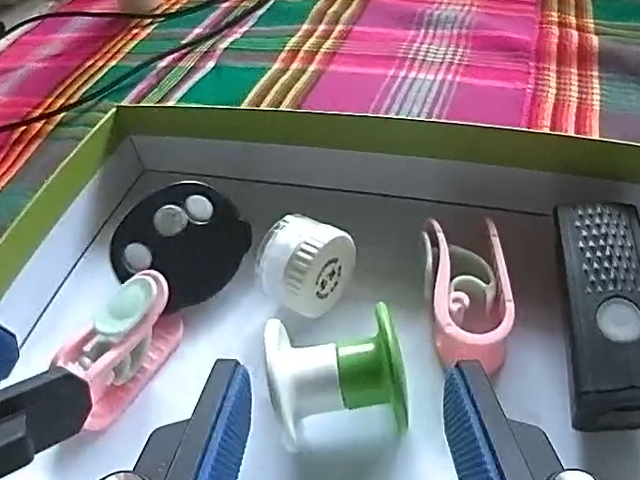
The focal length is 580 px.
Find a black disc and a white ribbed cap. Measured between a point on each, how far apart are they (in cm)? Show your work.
Black disc: pixel (180, 242), depth ~ 17.7 cm
White ribbed cap: pixel (309, 265), depth ~ 15.7 cm
Gap in the image plane ~ 4.3 cm
Depth gap = 17.7 - 15.7 = 2.0 cm
Straight-line distance = sqrt(gap in the image plane**2 + depth gap**2) = sqrt(4.3**2 + 2.0**2) = 4.7 cm
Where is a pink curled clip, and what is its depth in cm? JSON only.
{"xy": [468, 300], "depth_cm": 15.1}
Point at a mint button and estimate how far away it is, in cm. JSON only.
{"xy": [126, 305], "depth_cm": 16.0}
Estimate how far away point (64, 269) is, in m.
0.20
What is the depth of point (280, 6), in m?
0.34
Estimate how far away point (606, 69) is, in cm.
24.3
